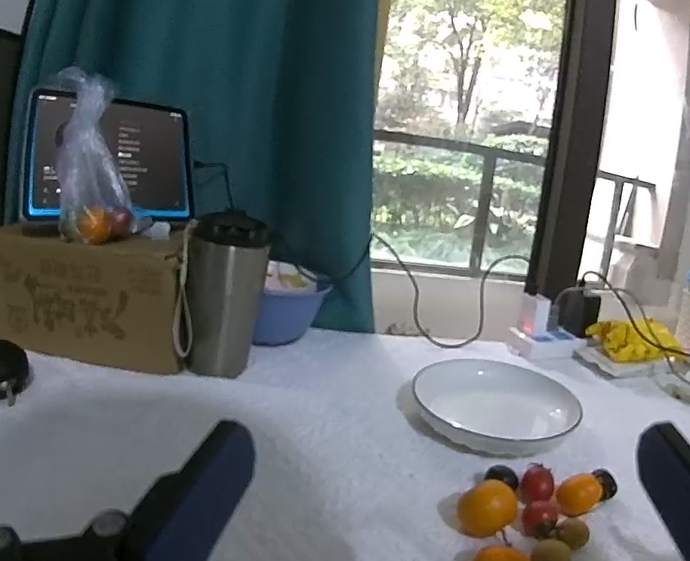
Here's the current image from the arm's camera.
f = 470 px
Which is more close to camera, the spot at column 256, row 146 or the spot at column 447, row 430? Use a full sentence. Of the spot at column 256, row 146 and the spot at column 447, row 430, the camera is closer to the spot at column 447, row 430.
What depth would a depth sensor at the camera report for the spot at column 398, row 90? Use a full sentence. The distance between the lens and the spot at column 398, row 90 is 80.0 cm.
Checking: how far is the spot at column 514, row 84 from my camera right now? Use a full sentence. The range from the camera to the spot at column 514, row 84 is 77.6 cm.
